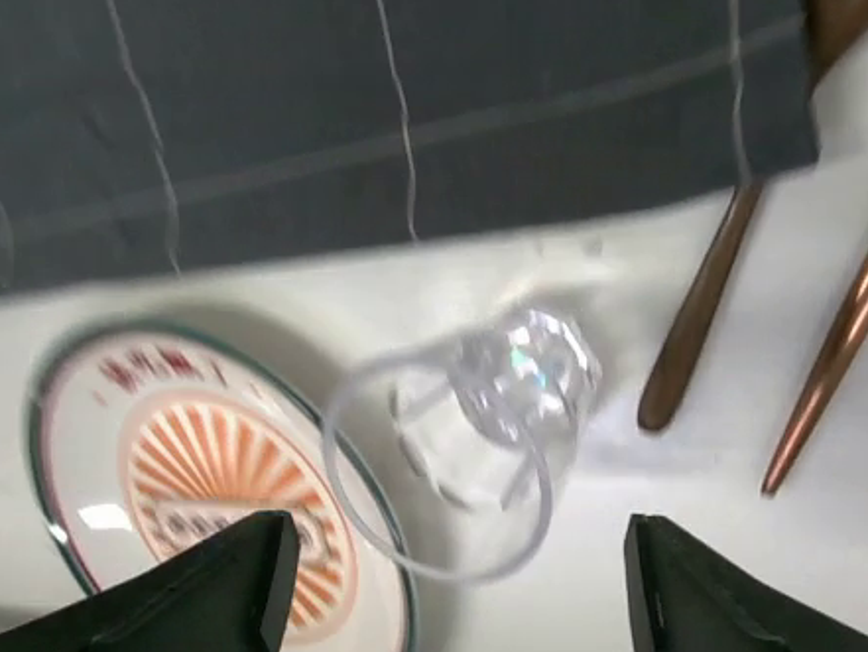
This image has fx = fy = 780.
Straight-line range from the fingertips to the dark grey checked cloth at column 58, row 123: 24.0 centimeters.
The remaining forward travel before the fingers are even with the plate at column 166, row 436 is 12.7 centimeters.
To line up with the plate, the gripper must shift left.
